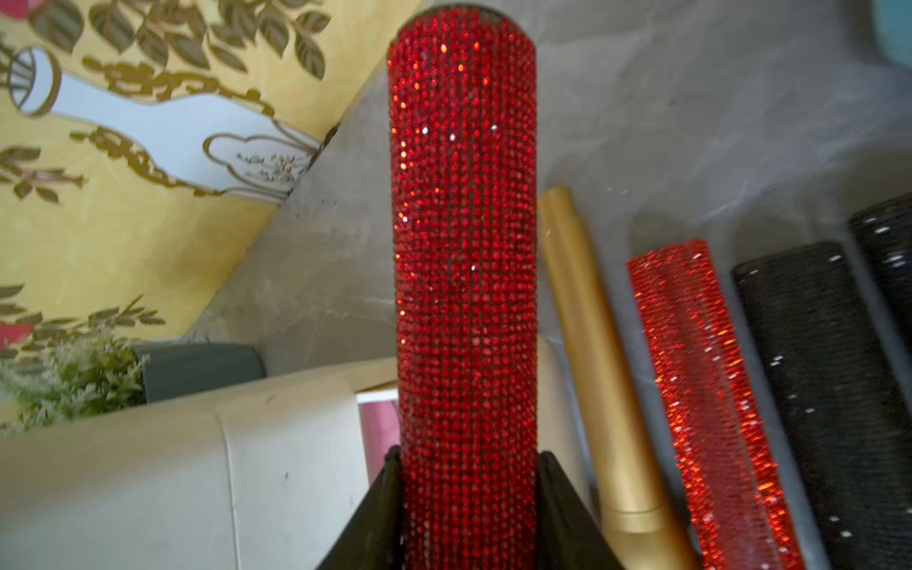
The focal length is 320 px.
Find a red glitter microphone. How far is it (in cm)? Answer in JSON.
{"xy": [463, 223], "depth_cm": 6.6}
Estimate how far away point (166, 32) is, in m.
0.264
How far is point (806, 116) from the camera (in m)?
0.156
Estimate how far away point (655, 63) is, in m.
0.192
